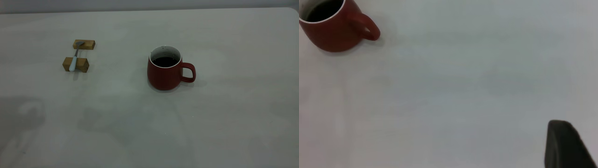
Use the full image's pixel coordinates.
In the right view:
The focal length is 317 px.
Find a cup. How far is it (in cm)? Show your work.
Location: (330, 29)
Opposite edges: (311, 41), (355, 2)
Size in pixels = sqrt((355 - 311)**2 + (41 - 2)**2) = 59 px
Actual size ~ 10.0 cm
Depth = focal length * actual size / size in pixels = 317 * 10.0 / 59 = 53.7 cm
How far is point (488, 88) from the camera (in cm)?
51.1
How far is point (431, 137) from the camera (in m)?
0.47
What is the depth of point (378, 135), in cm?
47.7
